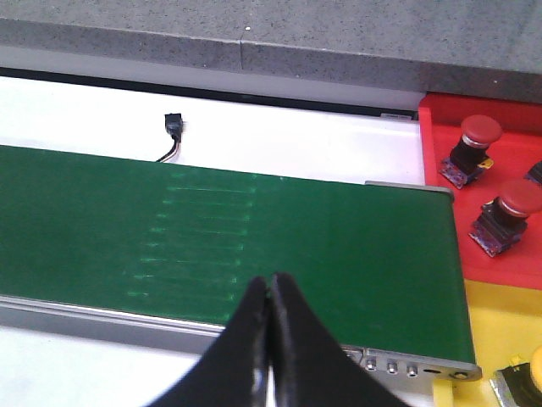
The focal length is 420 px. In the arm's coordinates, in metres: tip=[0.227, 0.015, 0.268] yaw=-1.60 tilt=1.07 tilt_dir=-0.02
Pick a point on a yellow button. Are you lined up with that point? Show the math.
Yellow button: pixel (537, 356)
Where the gripper would land if lowered straight down: below the picture
Offset right in the picture ≈ 0.170 m
Offset up in the picture ≈ 0.048 m
Picture right, in the arm's axes = (cos(yaw), sin(yaw)) = (cos(-1.60), sin(-1.60)) = (-0.029, -1.000)
Picture up, in the arm's axes = (-sin(yaw), cos(yaw)) = (1.000, -0.029)
Move = offset right × picture right + offset up × picture up = 0.170 × (-0.029, -1.000) + 0.048 × (1.000, -0.029) = (0.043, -0.171) m
Target = tip + move = (0.227, 0.015) + (0.043, -0.171) = (0.270, -0.156) m
Length of the move = √(0.043² + (-0.171)²) = 0.176 m
Lined up (within 0.02 m)? 0.176 ≥ 0.02, so no
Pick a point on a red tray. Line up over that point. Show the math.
Red tray: pixel (517, 267)
Where the gripper would land if lowered straight down: below the picture
Offset right in the picture ≈ 0.224 m
Offset up in the picture ≈ 0.156 m
Picture right, in the arm's axes = (cos(yaw), sin(yaw)) = (cos(-1.60), sin(-1.60)) = (-0.029, -1.000)
Picture up, in the arm's axes = (-sin(yaw), cos(yaw)) = (1.000, -0.029)
Move = offset right × picture right + offset up × picture up = 0.224 × (-0.029, -1.000) + 0.156 × (1.000, -0.029) = (0.150, -0.229) m
Target = tip + move = (0.227, 0.015) + (0.150, -0.229) = (0.377, -0.214) m
Length of the move = √(0.150² + (-0.229)²) = 0.274 m
Lined up to begin with (within 0.02 m)? 0.274 ≥ 0.02, so no
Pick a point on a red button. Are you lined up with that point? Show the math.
Red button: pixel (480, 127)
Where the gripper would land if lowered straight down: below the picture
Offset right in the picture ≈ 0.198 m
Offset up in the picture ≈ 0.264 m
Picture right, in the arm's axes = (cos(yaw), sin(yaw)) = (cos(-1.60), sin(-1.60)) = (-0.029, -1.000)
Picture up, in the arm's axes = (-sin(yaw), cos(yaw)) = (1.000, -0.029)
Move = offset right × picture right + offset up × picture up = 0.198 × (-0.029, -1.000) + 0.264 × (1.000, -0.029) = (0.258, -0.206) m
Target = tip + move = (0.227, 0.015) + (0.258, -0.206) = (0.485, -0.191) m
Length of the move = √(0.258² + (-0.206)²) = 0.330 m
Lined up (within 0.02 m)? 0.330 ≥ 0.02, so no
